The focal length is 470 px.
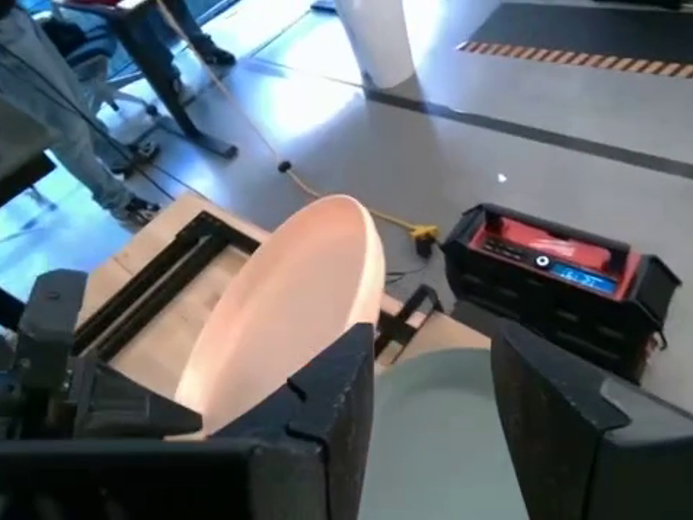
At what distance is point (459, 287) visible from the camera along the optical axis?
1.296m

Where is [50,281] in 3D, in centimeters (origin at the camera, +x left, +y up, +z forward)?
(14.5, -1.1, 24.4)

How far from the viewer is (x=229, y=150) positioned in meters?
2.540

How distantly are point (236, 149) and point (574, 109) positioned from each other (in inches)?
66.01

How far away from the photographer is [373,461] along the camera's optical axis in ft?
1.050

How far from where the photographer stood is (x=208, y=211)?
2.531ft

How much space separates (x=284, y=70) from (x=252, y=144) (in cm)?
72.7

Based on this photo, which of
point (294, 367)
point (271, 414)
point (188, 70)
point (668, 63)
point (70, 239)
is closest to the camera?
point (271, 414)

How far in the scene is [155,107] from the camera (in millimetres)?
3105

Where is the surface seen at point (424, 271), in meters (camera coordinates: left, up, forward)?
(-0.280, -0.041, 1.663)

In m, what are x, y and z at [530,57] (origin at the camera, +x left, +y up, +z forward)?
(-0.926, 1.018, 2.290)

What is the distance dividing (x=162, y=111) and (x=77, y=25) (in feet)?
2.044

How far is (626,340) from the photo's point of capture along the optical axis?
3.310 feet

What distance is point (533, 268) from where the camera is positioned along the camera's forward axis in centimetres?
106.6

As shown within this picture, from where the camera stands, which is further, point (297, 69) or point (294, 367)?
point (297, 69)

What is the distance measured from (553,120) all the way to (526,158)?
26.2 cm

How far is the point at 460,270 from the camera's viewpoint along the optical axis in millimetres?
1243

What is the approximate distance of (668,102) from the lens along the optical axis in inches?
71.09

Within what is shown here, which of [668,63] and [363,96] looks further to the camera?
[363,96]

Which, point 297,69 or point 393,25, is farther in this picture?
point 297,69

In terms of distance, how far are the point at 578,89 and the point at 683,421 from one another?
2.340 meters

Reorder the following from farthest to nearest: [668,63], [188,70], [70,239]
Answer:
1. [188,70]
2. [70,239]
3. [668,63]

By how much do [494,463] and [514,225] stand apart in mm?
934
